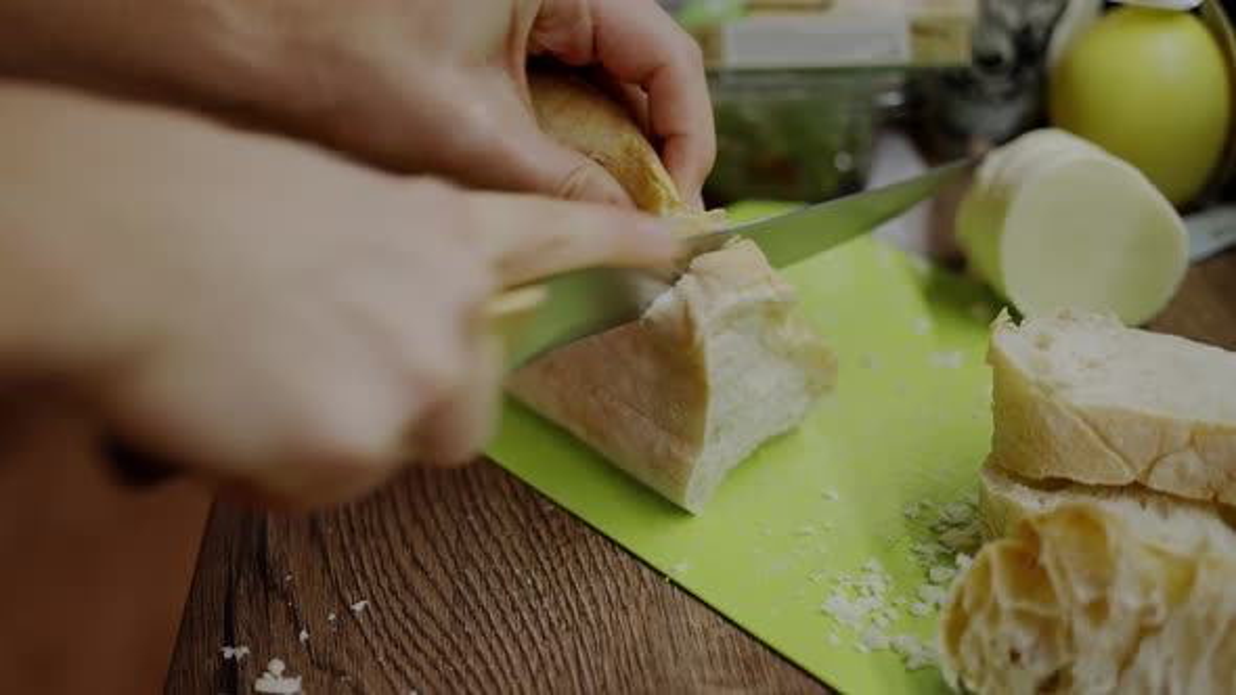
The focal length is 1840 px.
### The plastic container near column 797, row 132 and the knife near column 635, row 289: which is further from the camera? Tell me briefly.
It's the plastic container.

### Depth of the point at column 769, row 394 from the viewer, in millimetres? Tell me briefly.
Somewhere near 688 mm.

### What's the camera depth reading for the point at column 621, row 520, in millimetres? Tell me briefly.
Looks like 664 mm.

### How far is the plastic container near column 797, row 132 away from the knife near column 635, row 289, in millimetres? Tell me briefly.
Straight line: 288 mm.

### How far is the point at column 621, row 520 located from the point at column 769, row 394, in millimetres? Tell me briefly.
It's about 75 mm.

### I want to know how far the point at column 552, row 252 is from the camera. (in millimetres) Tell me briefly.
Close to 484 mm.

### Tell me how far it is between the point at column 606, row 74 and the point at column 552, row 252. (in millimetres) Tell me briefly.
It's about 224 mm.

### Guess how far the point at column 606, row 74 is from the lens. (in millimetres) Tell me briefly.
The depth is 694 mm.

